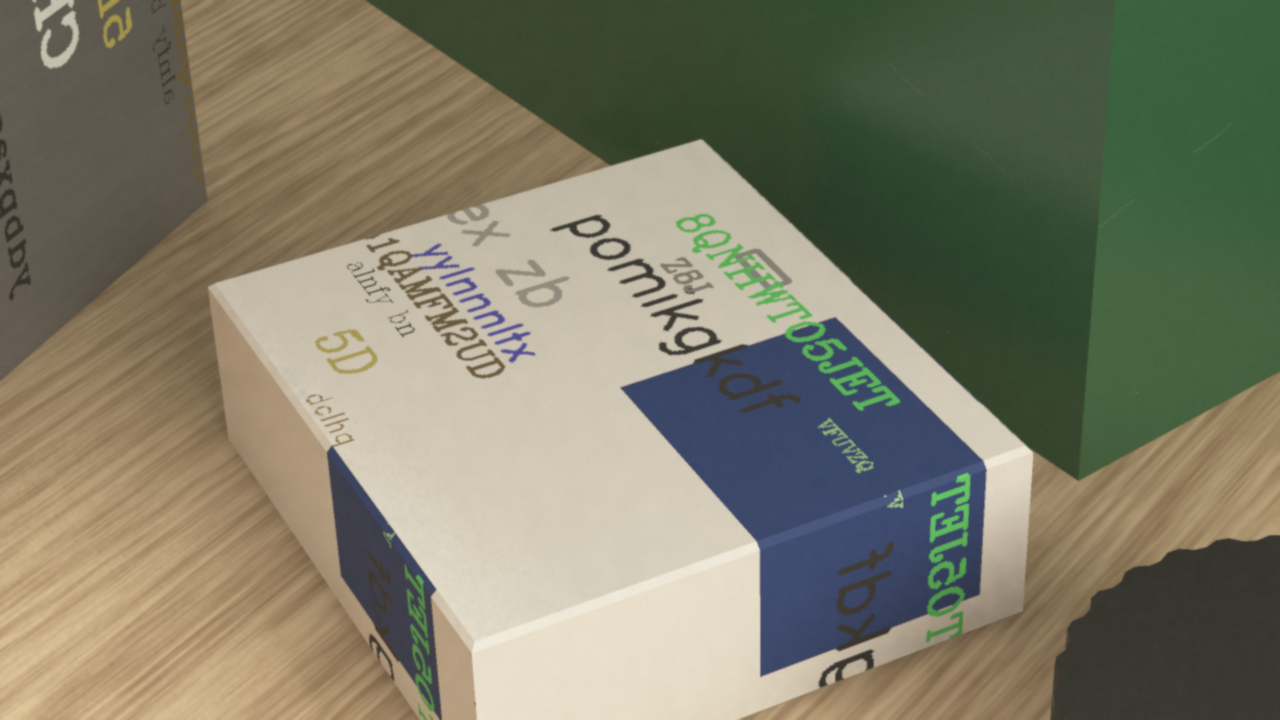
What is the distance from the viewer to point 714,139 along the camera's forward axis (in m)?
0.434

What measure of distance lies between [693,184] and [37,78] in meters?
0.094

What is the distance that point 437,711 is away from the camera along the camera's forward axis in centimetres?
34.8

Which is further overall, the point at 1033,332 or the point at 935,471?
the point at 1033,332

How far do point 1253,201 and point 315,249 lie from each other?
0.472 feet

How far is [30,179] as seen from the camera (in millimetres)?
411

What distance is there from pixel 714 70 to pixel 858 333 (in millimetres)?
67

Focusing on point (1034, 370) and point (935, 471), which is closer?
point (935, 471)

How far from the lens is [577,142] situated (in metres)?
0.468

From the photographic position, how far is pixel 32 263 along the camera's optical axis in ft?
1.368

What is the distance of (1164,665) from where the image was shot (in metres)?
0.316

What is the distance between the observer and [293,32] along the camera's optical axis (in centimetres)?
50.0

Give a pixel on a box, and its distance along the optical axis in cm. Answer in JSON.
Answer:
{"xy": [619, 453], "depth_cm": 35.6}

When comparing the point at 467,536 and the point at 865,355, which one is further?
the point at 865,355

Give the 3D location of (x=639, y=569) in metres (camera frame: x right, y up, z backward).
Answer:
(0.000, -0.024, -0.338)

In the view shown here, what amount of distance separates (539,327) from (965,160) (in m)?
0.061

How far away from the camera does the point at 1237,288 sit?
1.297 ft

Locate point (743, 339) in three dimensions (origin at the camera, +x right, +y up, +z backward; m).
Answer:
(0.013, 0.003, -0.375)
